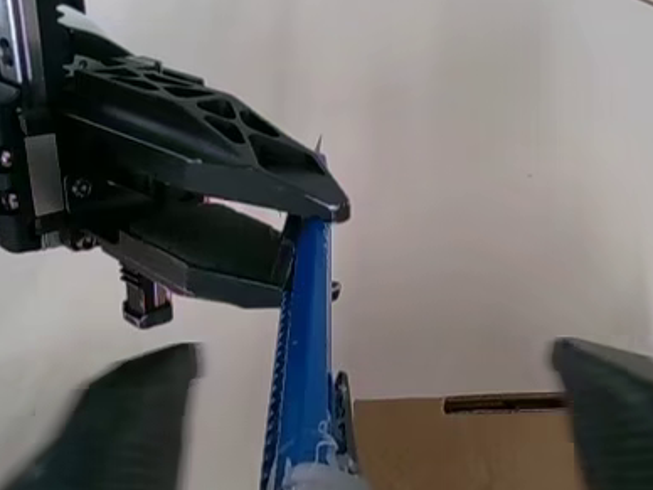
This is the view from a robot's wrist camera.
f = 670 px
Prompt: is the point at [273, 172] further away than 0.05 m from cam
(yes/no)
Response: yes

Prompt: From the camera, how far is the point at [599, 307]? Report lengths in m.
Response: about 0.238 m

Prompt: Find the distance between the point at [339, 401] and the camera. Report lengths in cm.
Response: about 10.3 cm

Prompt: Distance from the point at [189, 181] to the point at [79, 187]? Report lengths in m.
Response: about 0.036 m

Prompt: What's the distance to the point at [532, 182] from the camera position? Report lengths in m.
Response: about 0.273 m

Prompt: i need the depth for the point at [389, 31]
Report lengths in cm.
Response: about 34.4 cm

